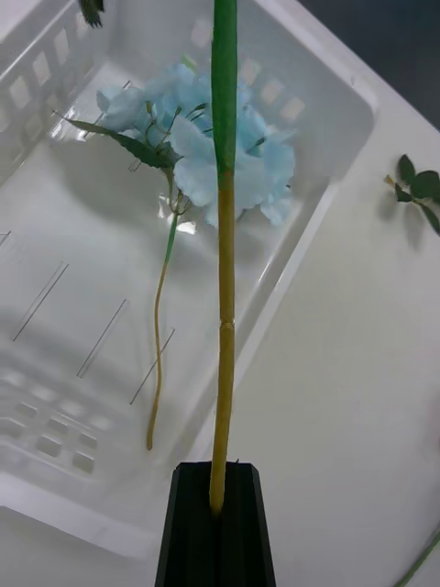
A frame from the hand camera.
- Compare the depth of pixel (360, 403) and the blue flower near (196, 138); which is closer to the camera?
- The blue flower near (196, 138) is closer to the camera.
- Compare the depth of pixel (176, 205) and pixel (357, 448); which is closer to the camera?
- Pixel (176, 205) is closer to the camera.
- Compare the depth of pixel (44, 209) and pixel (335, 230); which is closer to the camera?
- Pixel (44, 209) is closer to the camera.
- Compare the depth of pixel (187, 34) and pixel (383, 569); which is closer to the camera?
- Pixel (187, 34) is closer to the camera.
